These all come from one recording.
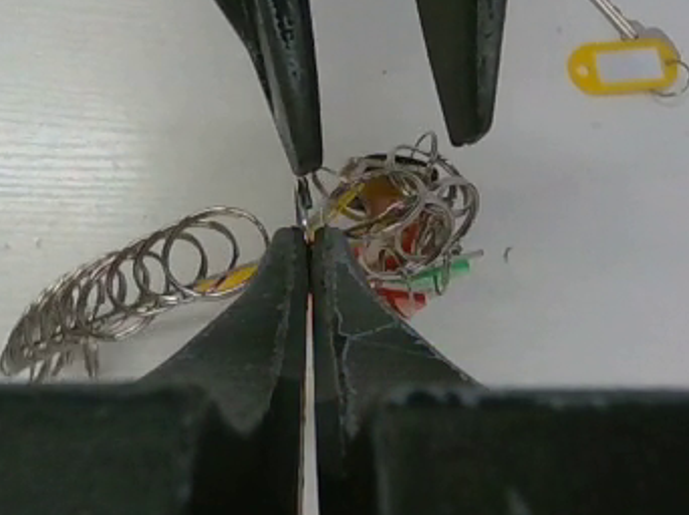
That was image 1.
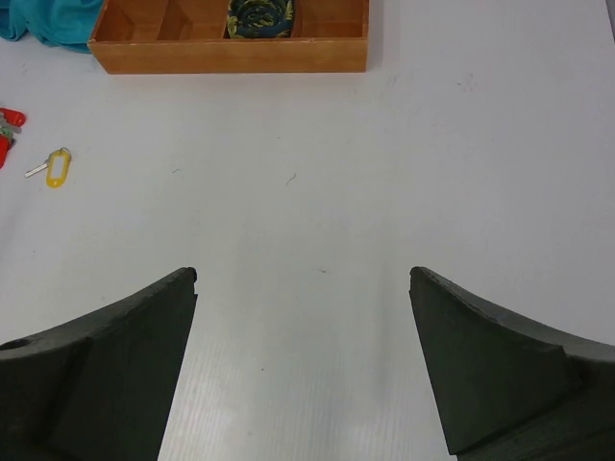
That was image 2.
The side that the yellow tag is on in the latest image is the left.
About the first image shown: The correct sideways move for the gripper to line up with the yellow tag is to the right.
